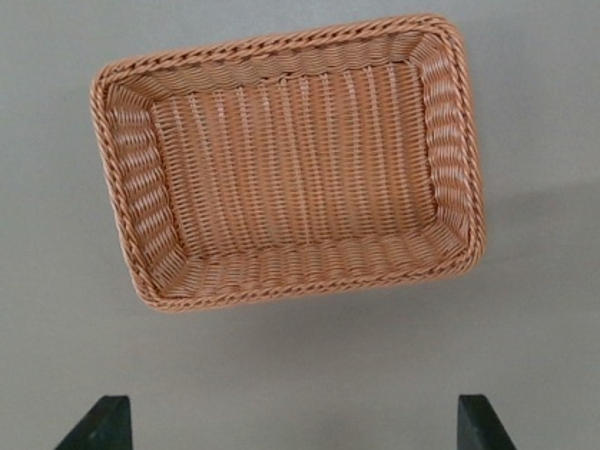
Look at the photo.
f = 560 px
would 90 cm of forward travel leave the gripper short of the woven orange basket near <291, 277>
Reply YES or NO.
NO.

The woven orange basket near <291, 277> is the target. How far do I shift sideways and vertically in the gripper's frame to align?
Left: 1.2 in, down: 2.0 in.

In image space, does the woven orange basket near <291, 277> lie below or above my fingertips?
Above.

